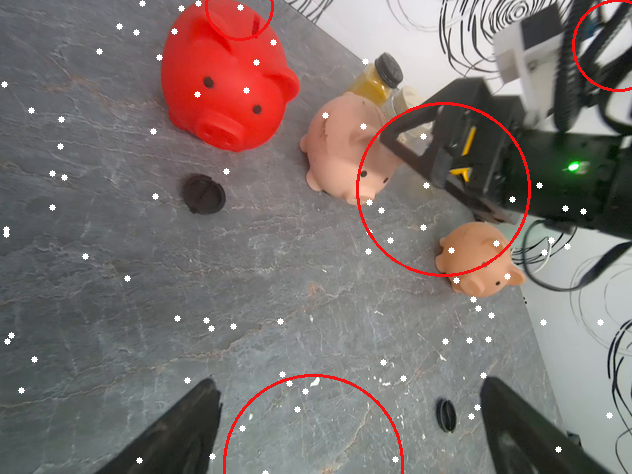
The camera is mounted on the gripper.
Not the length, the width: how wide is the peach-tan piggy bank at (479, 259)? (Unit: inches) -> 4.0 in
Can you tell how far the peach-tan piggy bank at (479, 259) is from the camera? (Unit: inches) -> 16.6 in
